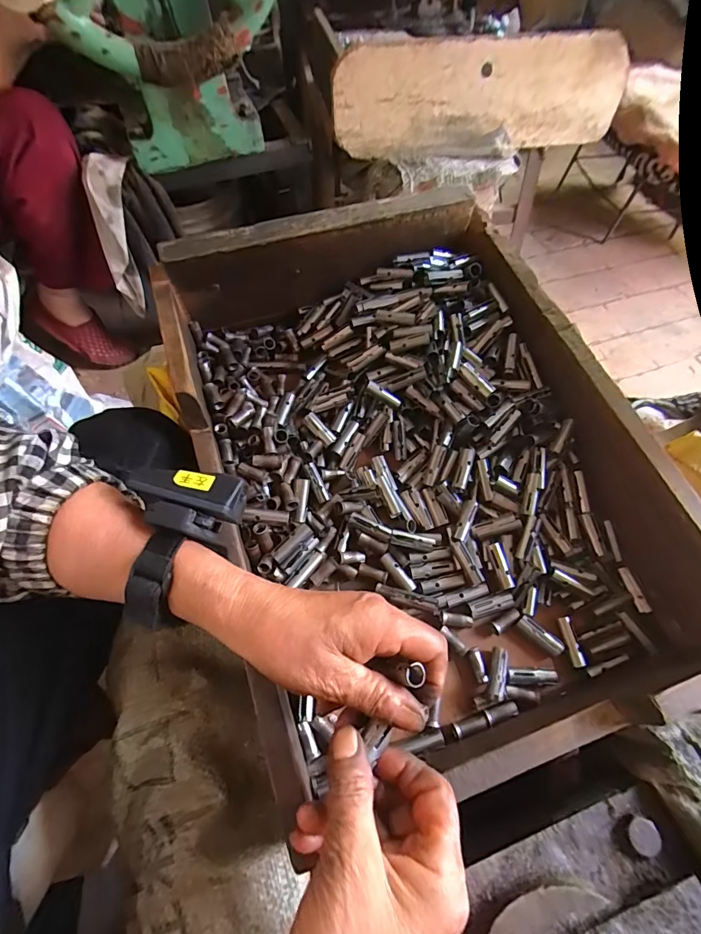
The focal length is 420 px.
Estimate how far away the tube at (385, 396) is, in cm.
39.1
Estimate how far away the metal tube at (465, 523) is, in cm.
35.9
